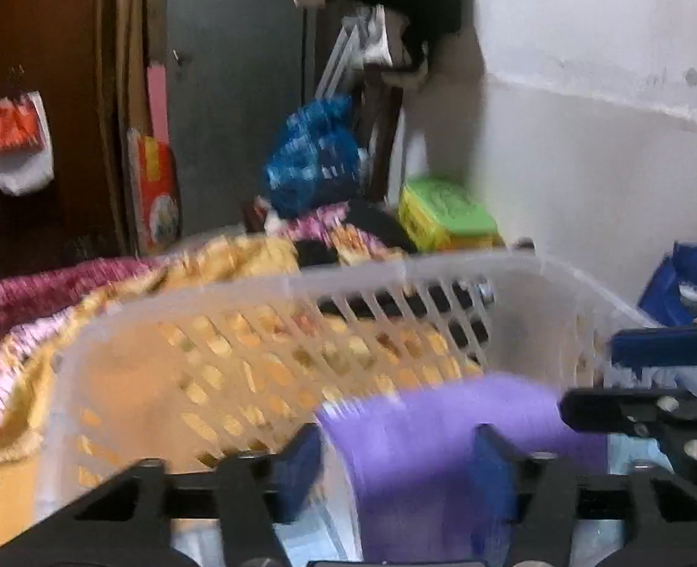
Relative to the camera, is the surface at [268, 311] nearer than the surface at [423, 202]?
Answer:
Yes.
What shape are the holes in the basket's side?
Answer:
Diamonds
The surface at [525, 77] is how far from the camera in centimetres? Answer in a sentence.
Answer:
The distance from the camera to the surface at [525, 77] comes out to 92.4 centimetres.
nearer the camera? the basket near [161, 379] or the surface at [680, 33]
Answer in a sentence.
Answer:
Of the basket near [161, 379] and the surface at [680, 33], nearest the camera position is the basket near [161, 379].
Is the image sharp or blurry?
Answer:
Blurry
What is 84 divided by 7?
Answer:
84 divided by 7 is 12.
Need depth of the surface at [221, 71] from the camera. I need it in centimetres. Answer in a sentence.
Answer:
In this image, the depth of the surface at [221, 71] is roughly 219.5 centimetres.
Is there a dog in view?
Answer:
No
